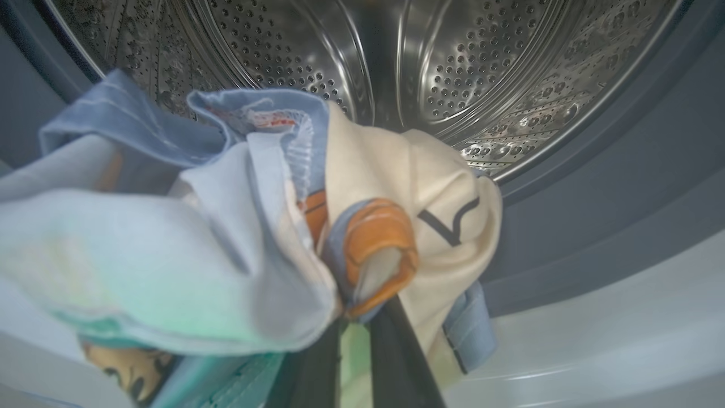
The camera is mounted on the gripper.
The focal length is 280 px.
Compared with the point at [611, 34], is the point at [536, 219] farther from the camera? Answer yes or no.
no
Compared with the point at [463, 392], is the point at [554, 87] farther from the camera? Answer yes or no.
yes
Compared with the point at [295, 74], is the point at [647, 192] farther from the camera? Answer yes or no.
no
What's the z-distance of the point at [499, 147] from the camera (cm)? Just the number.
35.8
